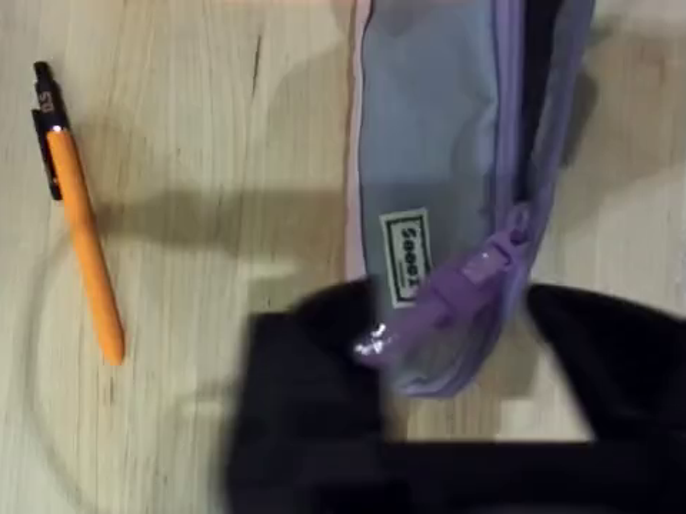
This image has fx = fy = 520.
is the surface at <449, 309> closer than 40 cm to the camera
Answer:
yes
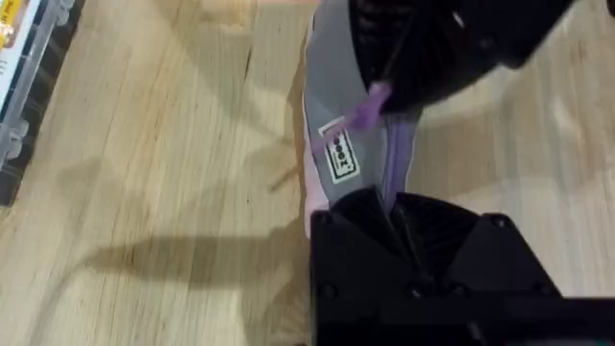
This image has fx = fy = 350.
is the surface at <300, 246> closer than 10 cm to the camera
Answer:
no
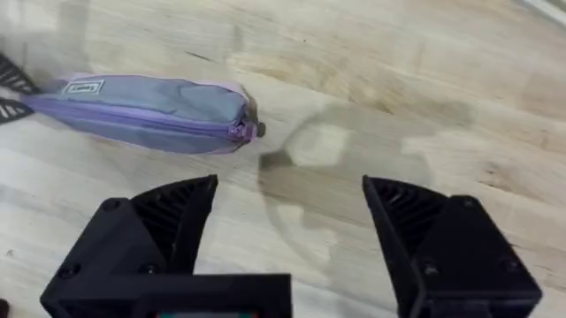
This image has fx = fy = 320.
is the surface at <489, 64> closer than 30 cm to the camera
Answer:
no
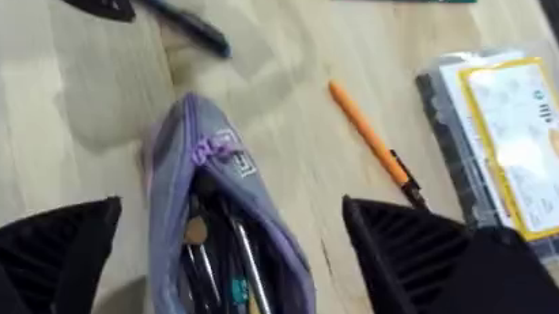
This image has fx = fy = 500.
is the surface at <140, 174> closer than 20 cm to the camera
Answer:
no
